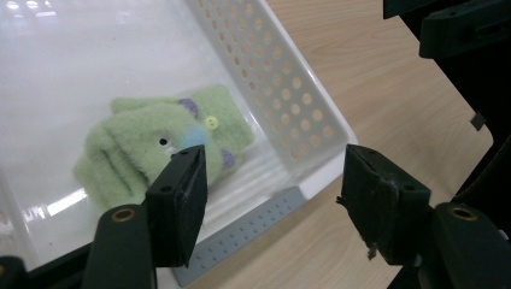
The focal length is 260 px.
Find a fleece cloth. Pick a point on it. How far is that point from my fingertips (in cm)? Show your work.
Where the fingertips would meet: pixel (277, 161), depth ~ 11.4 cm
Fleece cloth: pixel (154, 125), depth ~ 15.6 cm
Forward = object depth - fingertip depth = 15.6 - 11.4 = 4.2 cm
Right of the fingertips ~ -7.0 cm
Down from the fingertips ~ -1.9 cm
Total distance = sqrt(forward**2 + right**2 + down**2) = sqrt(4.2**2 + (-7.0)**2 + (-1.9)**2) = 8.4 cm
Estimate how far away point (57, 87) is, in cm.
19.5
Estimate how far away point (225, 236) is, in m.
0.124
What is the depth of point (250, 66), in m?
0.241
